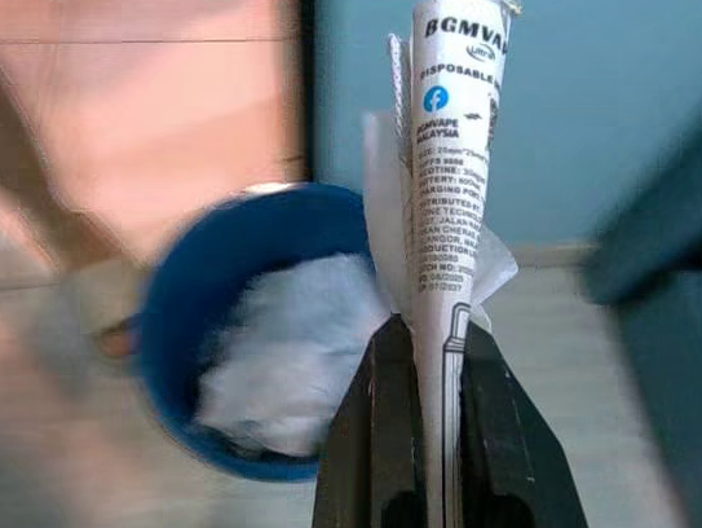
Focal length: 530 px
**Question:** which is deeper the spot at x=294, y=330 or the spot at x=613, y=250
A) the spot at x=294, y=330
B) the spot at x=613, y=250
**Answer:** B)

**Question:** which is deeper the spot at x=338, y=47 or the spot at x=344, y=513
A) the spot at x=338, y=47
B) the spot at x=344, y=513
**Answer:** A)

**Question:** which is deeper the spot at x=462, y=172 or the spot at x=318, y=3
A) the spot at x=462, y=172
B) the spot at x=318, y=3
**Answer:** B)

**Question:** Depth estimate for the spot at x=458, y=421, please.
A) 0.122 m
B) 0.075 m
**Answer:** B)

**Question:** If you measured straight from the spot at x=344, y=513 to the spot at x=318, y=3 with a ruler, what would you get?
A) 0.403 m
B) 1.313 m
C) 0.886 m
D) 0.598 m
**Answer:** A)

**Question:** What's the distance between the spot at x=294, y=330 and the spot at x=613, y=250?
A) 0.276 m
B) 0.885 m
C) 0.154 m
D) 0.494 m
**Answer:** D)

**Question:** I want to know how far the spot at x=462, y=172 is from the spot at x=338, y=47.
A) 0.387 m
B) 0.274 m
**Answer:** A)

